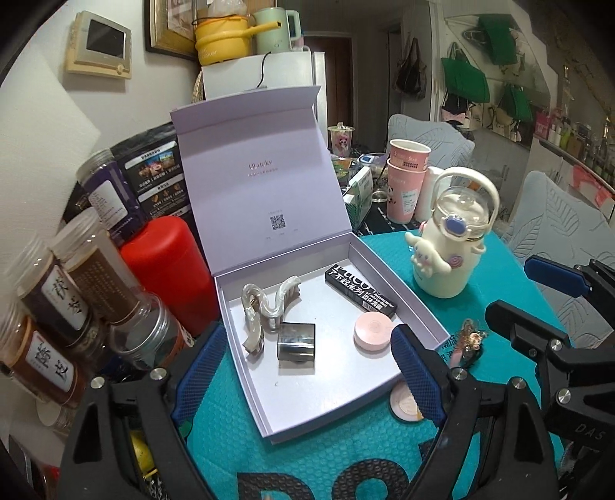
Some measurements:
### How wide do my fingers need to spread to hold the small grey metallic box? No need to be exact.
43 mm.

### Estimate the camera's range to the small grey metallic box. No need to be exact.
252 mm.

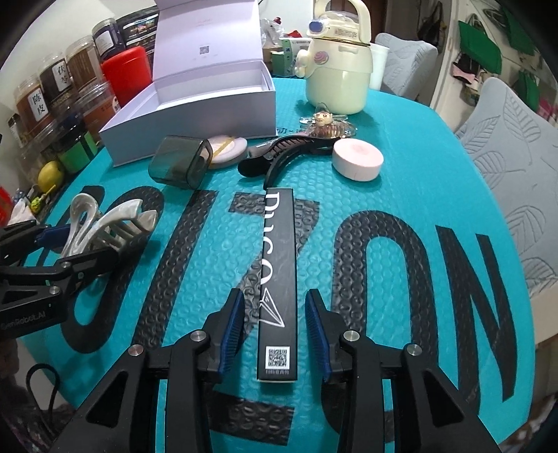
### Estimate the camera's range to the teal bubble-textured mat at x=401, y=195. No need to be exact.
176 mm.

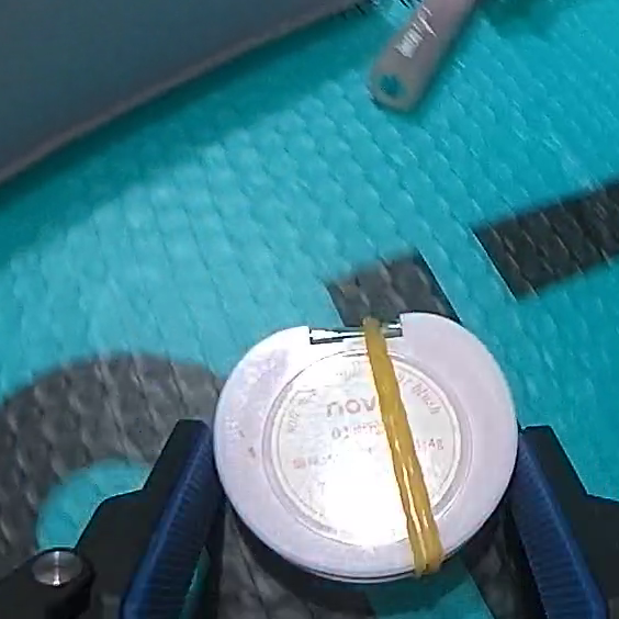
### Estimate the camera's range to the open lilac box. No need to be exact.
131 mm.

